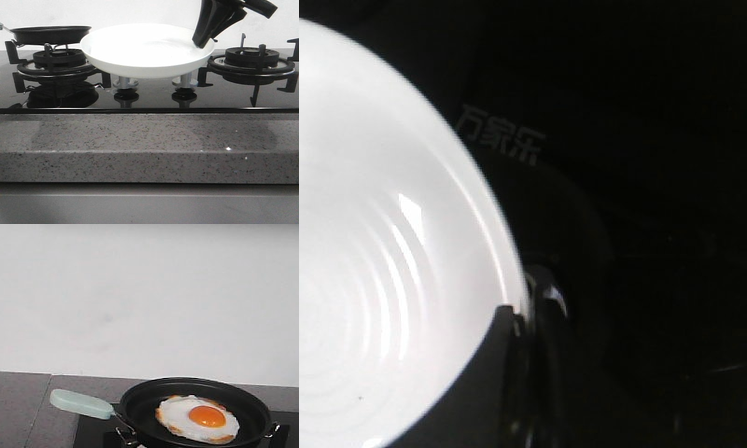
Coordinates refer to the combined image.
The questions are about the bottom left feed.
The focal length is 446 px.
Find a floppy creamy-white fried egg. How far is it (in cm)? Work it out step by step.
Pixel: (200, 419)
Edges: (157, 407), (238, 430)
Apparent size = √((238 − 157)² + (430 − 407)²) = 84 px
True size ≈ 9.4 cm
Distance from the camera = focal length × true size / apparent size = 446 × 9.4 / 84 = 49.9 cm
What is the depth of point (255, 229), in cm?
65.1
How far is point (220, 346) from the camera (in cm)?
74.1
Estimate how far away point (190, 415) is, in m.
0.49
